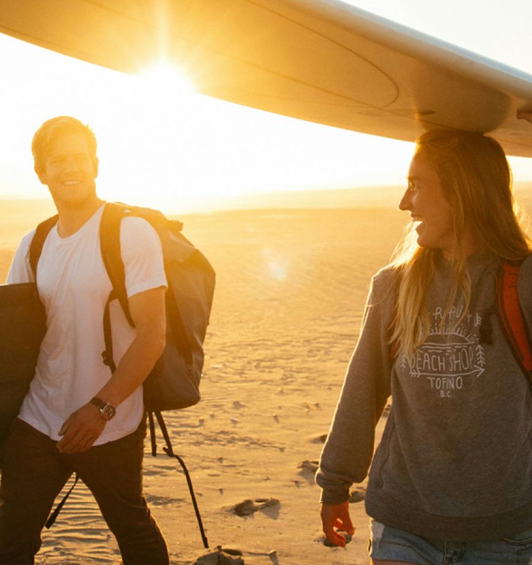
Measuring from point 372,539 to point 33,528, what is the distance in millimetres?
1238

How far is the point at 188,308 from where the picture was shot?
3148mm

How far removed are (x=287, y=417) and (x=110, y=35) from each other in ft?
17.2

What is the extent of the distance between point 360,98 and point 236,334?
346 inches

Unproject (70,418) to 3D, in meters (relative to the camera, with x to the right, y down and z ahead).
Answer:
(-0.65, 0.45, 2.87)

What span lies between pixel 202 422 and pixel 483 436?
5334mm

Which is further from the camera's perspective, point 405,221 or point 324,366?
point 405,221

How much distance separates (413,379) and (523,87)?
0.76 meters

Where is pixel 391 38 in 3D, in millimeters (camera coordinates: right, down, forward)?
(296, -579, 2102)

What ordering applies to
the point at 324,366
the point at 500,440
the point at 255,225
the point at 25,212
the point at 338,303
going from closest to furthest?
the point at 500,440
the point at 324,366
the point at 338,303
the point at 255,225
the point at 25,212

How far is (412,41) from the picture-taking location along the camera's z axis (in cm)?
212

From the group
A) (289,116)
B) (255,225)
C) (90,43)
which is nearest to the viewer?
(90,43)

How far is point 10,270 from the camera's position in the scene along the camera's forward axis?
311 cm

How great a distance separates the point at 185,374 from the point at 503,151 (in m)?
1.35

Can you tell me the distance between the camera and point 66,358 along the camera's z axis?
299 centimetres

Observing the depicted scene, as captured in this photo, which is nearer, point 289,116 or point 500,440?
point 500,440

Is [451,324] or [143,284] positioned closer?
[451,324]

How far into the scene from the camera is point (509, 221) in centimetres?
228

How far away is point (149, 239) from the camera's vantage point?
295 centimetres

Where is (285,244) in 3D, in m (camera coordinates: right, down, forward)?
(0.46, -0.90, 20.86)

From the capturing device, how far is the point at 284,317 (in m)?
12.5

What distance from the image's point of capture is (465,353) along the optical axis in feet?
7.18

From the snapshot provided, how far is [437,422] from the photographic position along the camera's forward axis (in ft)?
7.18
